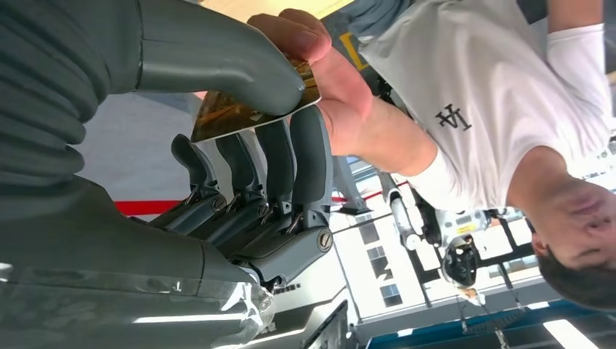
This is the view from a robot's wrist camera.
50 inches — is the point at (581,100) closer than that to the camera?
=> Yes.
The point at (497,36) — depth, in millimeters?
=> Approximately 544 millimeters.
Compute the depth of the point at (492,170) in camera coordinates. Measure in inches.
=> Approximately 22.3 inches.
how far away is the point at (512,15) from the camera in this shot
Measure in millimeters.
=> Approximately 544 millimeters.
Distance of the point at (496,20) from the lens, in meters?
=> Approximately 0.548 meters.
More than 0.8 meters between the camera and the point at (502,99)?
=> No.
